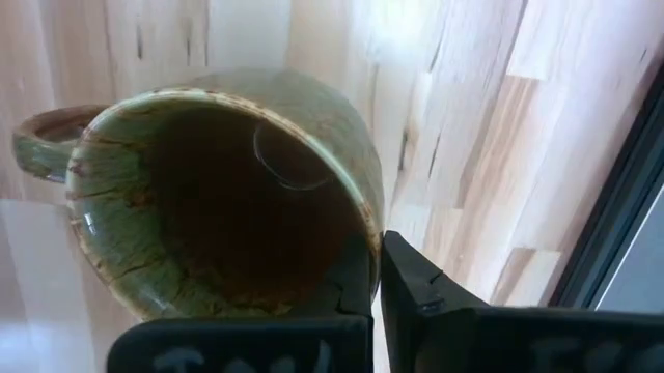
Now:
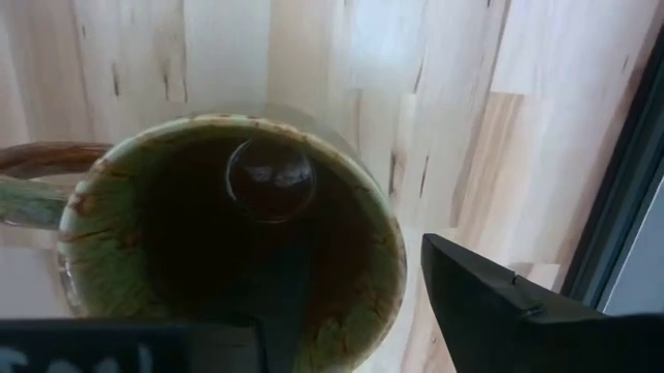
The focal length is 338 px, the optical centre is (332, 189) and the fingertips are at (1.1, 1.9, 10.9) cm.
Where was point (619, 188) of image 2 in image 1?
[626, 180]
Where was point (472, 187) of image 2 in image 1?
[481, 169]
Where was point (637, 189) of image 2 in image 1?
[642, 185]
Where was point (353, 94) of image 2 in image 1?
[370, 69]
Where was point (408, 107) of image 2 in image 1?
[422, 85]
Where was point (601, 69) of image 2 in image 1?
[618, 58]
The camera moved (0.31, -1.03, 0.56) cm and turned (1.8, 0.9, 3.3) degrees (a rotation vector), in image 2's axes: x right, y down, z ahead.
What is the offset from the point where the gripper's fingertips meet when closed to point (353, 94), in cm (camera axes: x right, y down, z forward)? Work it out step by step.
Same point in image 1: (370, 69)
Lens distortion: small
Corrected for the turn = (370, 69) rotated by (-1.8, -0.9, -3.3) degrees = (358, 79)
Disparity in y = 79 - 94 = -15 px
Pixels from centre = 79 - 189 = -110 px
Depth = (focal length * move down - pixels from centre * move ahead) / disparity = (338 * (-1.03) - (-110) * 0.56) / (-15) = (-348.14 - (-61.6)) / (-15) = -286.54 / (-15) = 19.1 cm
Right of the camera = (x - centre x) * depth / focal length = (353 - 332) * 19.1 / 338 = 1.2 cm
Down from the camera = (y - centre y) * depth / focal length = (94 - 189) * 19.1 / 338 = -5.4 cm
From the fingertips = (right, down, depth) - fingertips = (1.2, -5.4, 19.1) - (1.1, 1.9, 10.9) = (0.1, -7.3, 8.2) cm
Between the fingers? no
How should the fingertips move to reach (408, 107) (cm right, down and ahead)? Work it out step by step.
Same point in image 1: (422, 85)
Lens distortion: small
Corrected for the turn = (422, 85) rotated by (-1.8, -0.9, -3.3) degrees = (410, 92)
Disparity in y = 92 - 107 = -15 px
Pixels from centre = 92 - 189 = -97 px
Depth = (focal length * move down - pixels from centre * move ahead) / disparity = (338 * (-1.03) - (-97) * 0.56) / (-15) = (-348.14 - (-54.32)) / (-15) = -293.82 / (-15) = 19.6 cm
Right of the camera = (x - centre x) * depth / focal length = (408 - 332) * 19.6 / 338 = 4.4 cm
Down from the camera = (y - centre y) * depth / focal length = (107 - 189) * 19.6 / 338 = -4.8 cm
From the fingertips = (right, down, depth) - fingertips = (4.4, -4.8, 19.6) - (1.1, 1.9, 10.9) = (3.3, -6.7, 8.7) cm
Between the fingers? no
